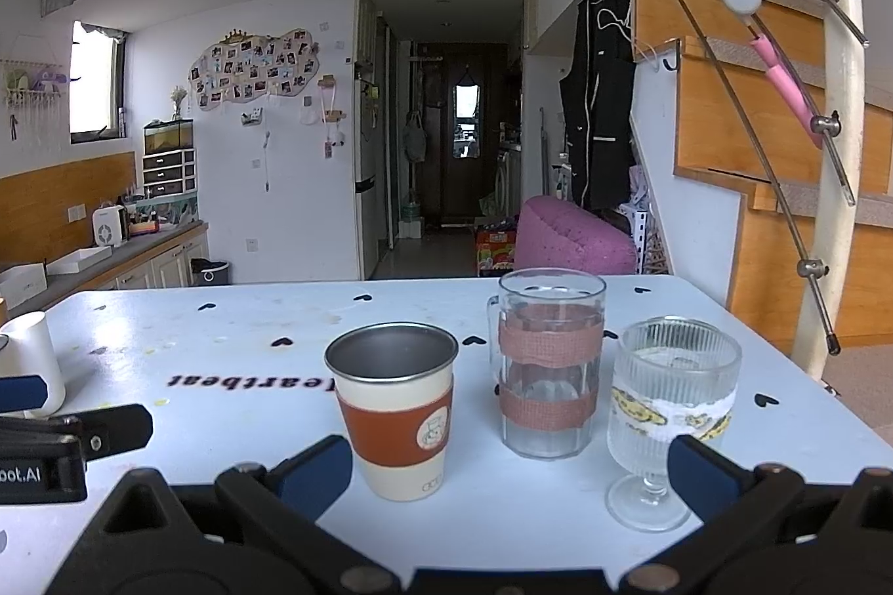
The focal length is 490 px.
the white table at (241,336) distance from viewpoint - 53.2 cm.
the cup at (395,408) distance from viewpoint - 26.2 cm.
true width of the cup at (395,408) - 6.7 cm.
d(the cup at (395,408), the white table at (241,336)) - 38.2 cm.
